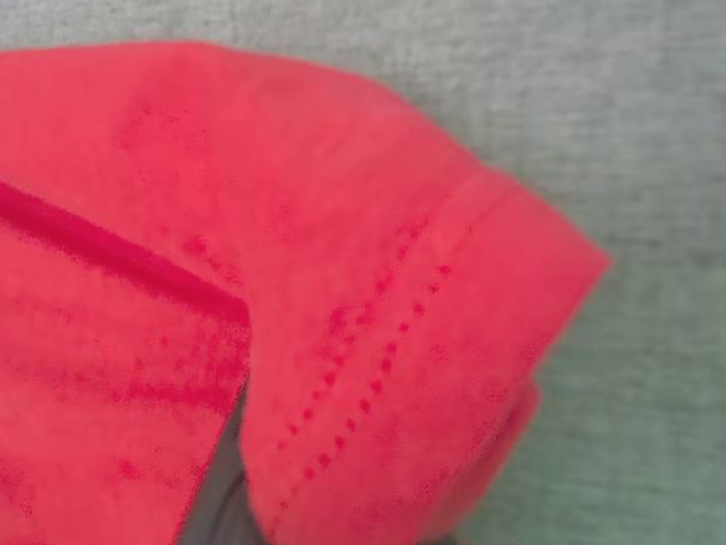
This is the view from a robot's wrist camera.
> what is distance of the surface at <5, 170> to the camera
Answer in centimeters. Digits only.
12.1
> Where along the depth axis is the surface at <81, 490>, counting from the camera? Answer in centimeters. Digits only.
12.1
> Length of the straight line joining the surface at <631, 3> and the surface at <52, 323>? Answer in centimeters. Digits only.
12.0
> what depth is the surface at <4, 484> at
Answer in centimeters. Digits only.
13.0
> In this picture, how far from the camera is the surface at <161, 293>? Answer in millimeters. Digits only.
112
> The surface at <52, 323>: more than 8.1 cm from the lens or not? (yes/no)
Yes.
